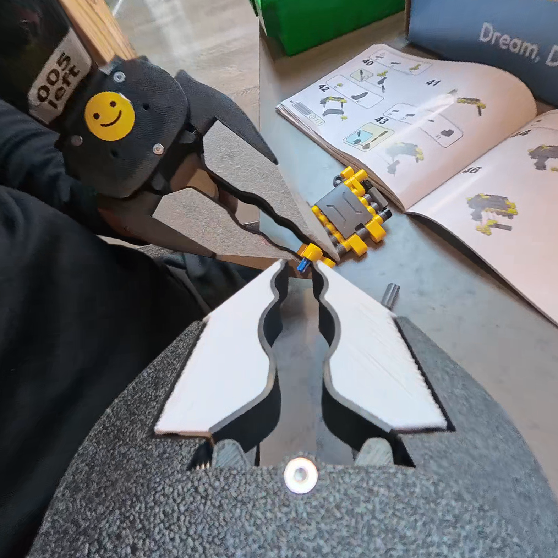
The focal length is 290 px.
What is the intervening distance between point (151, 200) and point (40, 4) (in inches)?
3.00

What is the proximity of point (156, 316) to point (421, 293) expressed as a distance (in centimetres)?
20.5

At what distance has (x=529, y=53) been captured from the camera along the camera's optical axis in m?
0.201

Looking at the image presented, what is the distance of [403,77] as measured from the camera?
0.261 m

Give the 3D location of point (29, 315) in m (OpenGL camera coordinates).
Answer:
(-0.144, -0.021, -0.179)

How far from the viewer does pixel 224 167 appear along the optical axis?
0.163m

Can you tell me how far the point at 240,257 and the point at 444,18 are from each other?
0.277 meters

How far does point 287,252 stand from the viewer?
161 millimetres

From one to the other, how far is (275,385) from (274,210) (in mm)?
110

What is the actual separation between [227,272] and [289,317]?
6.11 inches

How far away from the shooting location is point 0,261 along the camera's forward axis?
0.185 meters

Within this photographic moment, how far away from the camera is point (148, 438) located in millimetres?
62

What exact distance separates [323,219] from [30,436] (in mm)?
205

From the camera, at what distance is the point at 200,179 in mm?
186

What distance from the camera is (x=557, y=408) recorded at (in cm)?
12.5

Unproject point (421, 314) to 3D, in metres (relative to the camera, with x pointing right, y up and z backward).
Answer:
(0.086, -0.021, -0.165)

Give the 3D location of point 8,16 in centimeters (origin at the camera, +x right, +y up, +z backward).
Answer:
(-8.6, 8.4, -10.4)

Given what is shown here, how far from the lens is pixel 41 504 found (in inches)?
5.98
